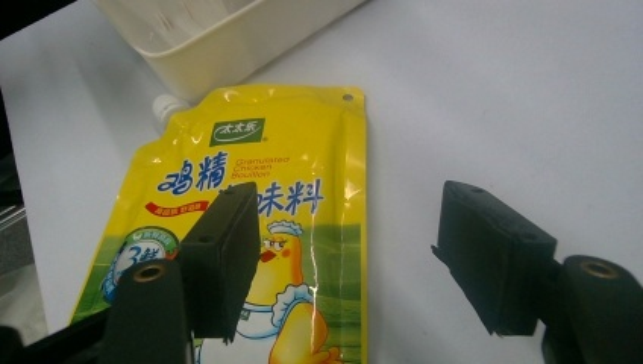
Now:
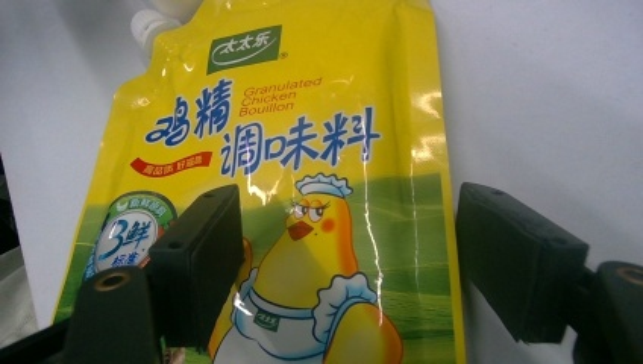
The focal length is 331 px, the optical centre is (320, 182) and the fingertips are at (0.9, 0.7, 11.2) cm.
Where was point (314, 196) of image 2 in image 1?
[278, 235]
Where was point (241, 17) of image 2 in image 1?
[236, 108]
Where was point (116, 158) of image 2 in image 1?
[132, 201]
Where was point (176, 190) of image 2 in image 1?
[180, 227]
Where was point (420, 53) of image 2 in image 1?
[354, 146]
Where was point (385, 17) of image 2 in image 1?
[334, 120]
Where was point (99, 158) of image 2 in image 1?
[118, 200]
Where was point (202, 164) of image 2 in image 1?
[200, 209]
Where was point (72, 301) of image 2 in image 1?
[89, 305]
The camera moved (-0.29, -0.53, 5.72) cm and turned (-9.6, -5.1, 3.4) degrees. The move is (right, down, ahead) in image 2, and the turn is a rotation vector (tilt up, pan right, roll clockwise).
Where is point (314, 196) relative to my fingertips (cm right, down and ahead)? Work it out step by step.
In image 1: (278, 235)
Lens distortion: small
With the camera's turn undone = (278, 235) rotated by (9.6, 5.1, -3.4) degrees = (310, 180)
Shift in y = 180 − 196 = -16 px
Pixels from centre = 180 − 182 = -2 px
Depth = (focal length × move down − pixels from centre × move ahead) ÷ shift = (331 × (-0.53) − (-2) × 5.72) ÷ (-16) = (-175.43 − (-11.44)) ÷ (-16) = -163.99 ÷ (-16) = 10.2 cm
Right of the camera = (x − centre x) × depth ÷ focal length = (314 − 320) × 10.2 ÷ 331 = -0.2 cm
Down from the camera = (y − centre y) × depth ÷ focal length = (196 − 182) × 10.2 ÷ 331 = 0.4 cm
Offset = (right, down, depth) − fingertips = (-0.2, 0.4, 10.2) − (0.9, 0.7, 11.2) = (-1.1, -0.3, -1.0) cm
Is that point where the fingertips would close? yes
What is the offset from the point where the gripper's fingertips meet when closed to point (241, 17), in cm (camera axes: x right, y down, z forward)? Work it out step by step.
In image 1: (236, 108)
Lens distortion: small
With the camera's turn undone = (236, 108) rotated by (9.6, 5.1, -3.4) degrees = (257, 54)
Shift in y = 54 − 17 = 37 px
Pixels from centre = 54 − 182 = -128 px
Depth = (focal length × move down − pixels from centre × move ahead) ÷ shift = (331 × (-0.53) − (-128) × 5.72) ÷ 37 = (-175.43 − (-732.16)) ÷ 37 = 556.73 ÷ 37 = 15.0 cm
Right of the camera = (x − centre x) × depth ÷ focal length = (241 − 320) × 15.0 ÷ 331 = -3.6 cm
Down from the camera = (y − centre y) × depth ÷ focal length = (17 − 182) × 15.0 ÷ 331 = -7.5 cm
Offset = (right, down, depth) − fingertips = (-3.6, -7.5, 15.0) − (0.9, 0.7, 11.2) = (-4.5, -8.2, 3.8) cm
Is that point where the fingertips would close? no
